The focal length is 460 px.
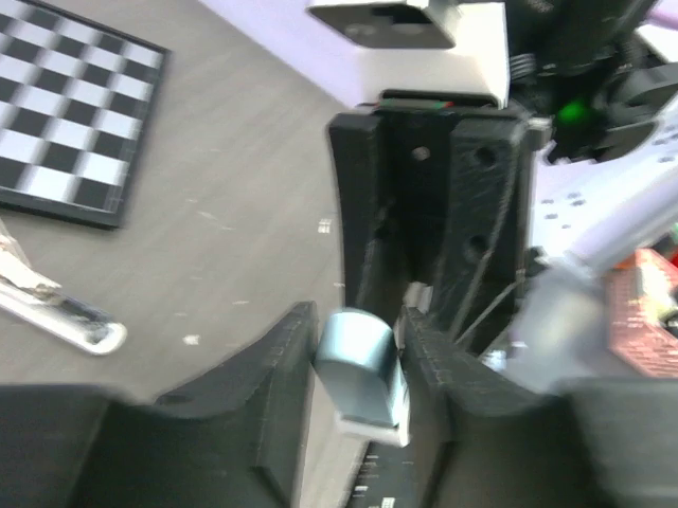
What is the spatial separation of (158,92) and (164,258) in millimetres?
235

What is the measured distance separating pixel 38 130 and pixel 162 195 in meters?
0.13

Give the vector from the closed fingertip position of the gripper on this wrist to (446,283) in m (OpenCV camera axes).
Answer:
(0.035, -0.008, 0.020)

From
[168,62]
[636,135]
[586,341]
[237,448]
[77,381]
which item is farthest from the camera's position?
[586,341]

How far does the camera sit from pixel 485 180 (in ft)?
0.51

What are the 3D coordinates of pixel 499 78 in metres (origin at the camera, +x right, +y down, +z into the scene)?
(0.060, -0.065, 0.166)

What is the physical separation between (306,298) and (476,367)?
0.43 meters

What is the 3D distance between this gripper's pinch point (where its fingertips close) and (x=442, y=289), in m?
0.04

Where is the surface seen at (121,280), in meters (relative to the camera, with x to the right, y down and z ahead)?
(-0.200, 0.025, 0.430)

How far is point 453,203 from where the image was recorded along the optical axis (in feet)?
0.54

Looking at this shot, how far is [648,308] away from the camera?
27.58 inches

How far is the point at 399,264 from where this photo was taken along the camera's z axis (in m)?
0.21

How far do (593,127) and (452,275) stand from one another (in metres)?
0.14

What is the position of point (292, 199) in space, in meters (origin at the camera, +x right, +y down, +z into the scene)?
(-0.058, -0.070, 0.596)

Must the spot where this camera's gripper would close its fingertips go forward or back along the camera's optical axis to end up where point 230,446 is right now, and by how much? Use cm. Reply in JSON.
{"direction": "back", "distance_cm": 9.6}

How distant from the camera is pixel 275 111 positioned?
69.2cm

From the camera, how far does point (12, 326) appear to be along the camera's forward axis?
1.208ft

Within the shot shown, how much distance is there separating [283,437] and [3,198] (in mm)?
427

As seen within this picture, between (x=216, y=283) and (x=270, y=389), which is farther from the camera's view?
(x=216, y=283)

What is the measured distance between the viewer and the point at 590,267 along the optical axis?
0.83m

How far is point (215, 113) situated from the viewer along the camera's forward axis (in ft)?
2.06

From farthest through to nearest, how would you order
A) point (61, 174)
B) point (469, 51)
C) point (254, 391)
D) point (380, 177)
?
1. point (61, 174)
2. point (380, 177)
3. point (469, 51)
4. point (254, 391)

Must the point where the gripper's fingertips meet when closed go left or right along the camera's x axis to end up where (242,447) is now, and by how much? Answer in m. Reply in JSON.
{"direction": "left", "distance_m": 0.018}

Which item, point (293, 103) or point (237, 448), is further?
point (293, 103)

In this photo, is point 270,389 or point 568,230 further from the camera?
point 568,230

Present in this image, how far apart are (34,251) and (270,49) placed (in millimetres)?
539

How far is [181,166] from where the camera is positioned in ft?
1.79
